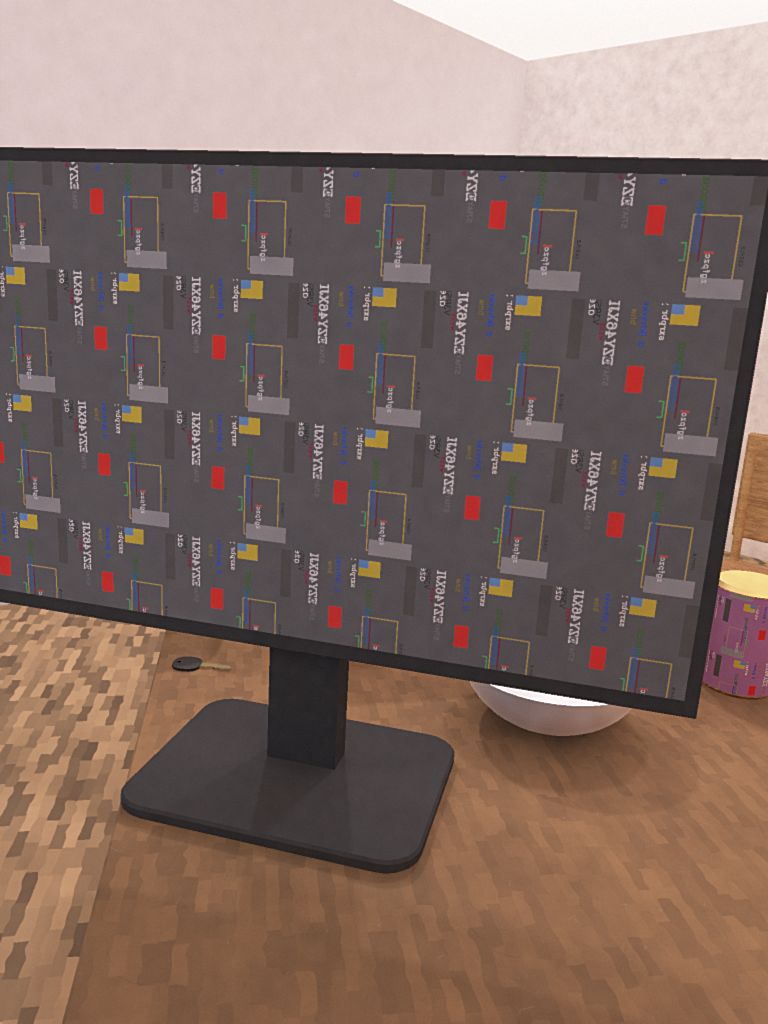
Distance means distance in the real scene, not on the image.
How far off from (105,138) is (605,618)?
302.5cm

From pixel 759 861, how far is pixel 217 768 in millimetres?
388

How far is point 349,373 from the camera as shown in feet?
1.782

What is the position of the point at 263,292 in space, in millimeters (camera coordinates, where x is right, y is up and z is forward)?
(-79, 145, 546)

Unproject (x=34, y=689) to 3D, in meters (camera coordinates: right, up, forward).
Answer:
(-1.029, -0.523, 2.438)

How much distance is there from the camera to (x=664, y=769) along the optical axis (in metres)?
0.674

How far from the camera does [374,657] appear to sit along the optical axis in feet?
1.925

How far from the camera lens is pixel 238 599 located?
1.981 feet

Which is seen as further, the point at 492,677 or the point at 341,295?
the point at 492,677

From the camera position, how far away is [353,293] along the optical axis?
530 mm

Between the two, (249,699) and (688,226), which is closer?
(688,226)

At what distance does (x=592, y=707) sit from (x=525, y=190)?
1.303ft

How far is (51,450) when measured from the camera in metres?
0.616

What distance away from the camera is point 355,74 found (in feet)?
12.298

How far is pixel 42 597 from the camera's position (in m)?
0.650

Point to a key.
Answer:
[195,664]

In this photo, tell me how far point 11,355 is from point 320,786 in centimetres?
38.8

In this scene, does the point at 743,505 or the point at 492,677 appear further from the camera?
the point at 743,505
